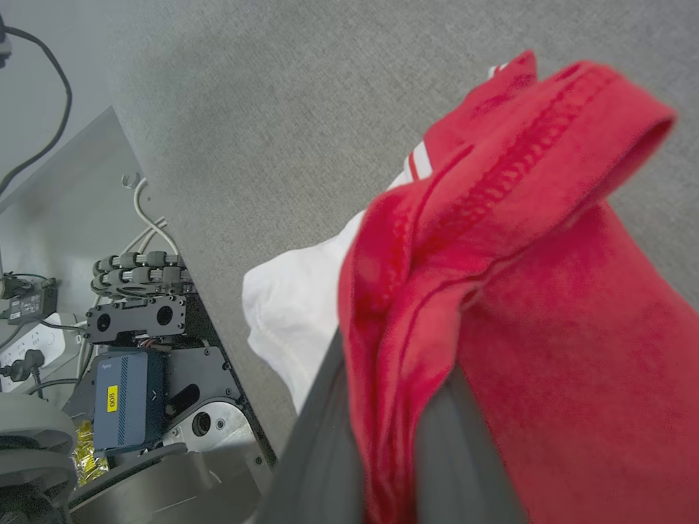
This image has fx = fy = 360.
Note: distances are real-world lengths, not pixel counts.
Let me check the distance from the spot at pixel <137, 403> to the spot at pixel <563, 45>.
Roughly 53.7 cm.
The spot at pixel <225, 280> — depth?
Roughly 21.9 cm.
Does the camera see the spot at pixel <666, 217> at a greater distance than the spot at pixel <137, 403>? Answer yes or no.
No.
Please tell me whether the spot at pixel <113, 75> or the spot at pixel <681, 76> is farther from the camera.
The spot at pixel <113, 75>.
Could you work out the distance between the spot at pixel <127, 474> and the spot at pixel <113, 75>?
Roughly 33.4 cm.
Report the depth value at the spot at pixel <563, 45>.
Roughly 16.2 cm.
